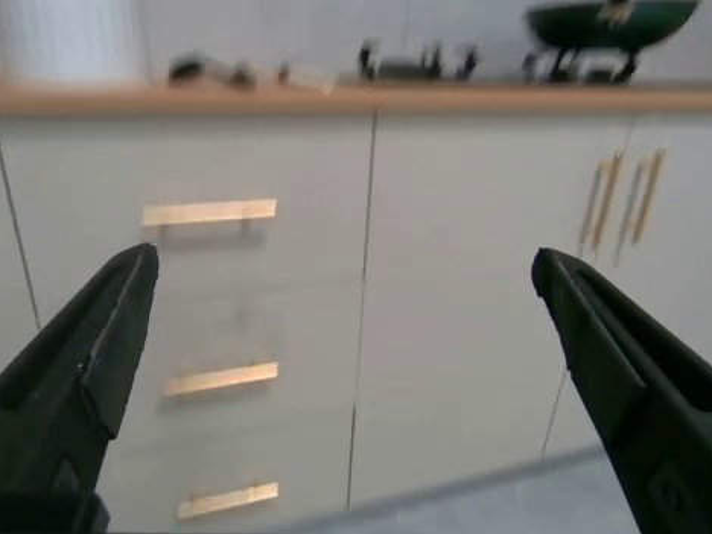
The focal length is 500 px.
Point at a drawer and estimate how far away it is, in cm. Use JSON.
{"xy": [99, 169], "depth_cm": 54.7}
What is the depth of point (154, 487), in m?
0.742
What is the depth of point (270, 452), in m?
0.787
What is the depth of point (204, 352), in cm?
67.8
